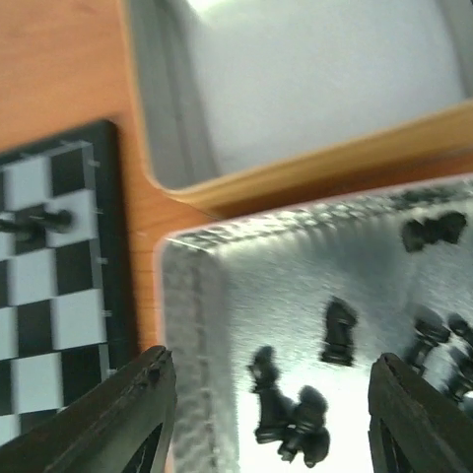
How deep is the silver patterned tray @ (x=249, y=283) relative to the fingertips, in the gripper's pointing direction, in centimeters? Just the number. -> 11.2
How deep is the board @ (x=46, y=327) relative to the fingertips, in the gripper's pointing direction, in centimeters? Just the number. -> 10.9
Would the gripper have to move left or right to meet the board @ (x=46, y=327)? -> left
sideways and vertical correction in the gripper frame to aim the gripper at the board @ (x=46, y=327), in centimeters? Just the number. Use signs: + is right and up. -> -14.0, -8.6
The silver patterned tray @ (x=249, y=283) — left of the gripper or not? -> Yep
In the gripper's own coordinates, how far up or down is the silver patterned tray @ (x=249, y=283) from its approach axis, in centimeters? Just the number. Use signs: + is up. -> -5.3
